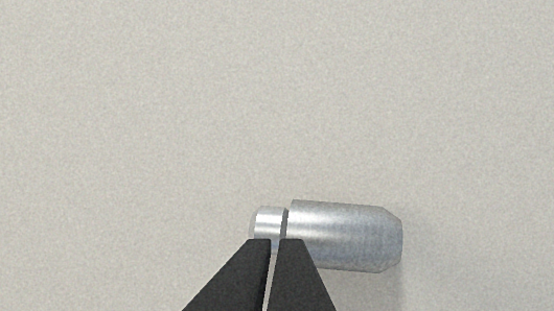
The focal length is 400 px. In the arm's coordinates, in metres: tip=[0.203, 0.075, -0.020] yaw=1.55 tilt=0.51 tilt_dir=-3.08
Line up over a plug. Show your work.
Plug: at (335, 233)
Spot straight below the gripper: (287, 242)
Offset right in the picture ~ 0.016 m
Offset up in the picture ~ 0.003 m
Picture right, in the arm's axes = (cos(yaw), sin(yaw)) = (cos(1.55), sin(1.55)) = (0.021, 1.000)
Picture up, in the arm's axes = (-sin(yaw), cos(yaw)) = (-1.000, 0.021)
Move = offset right * picture right + offset up * picture up = 0.016 * (0.021, 1.000) + 0.003 * (-1.000, 0.021) = (-0.003, 0.016) m
Target = tip + move = (0.203, 0.075) + (-0.003, 0.016) = (0.200, 0.091) m
Length of the move = sqrt((-0.003)**2 + 0.016**2) = 0.016 m
Already lined up (within 0.02 m)? 0.016 < 0.02, so yes
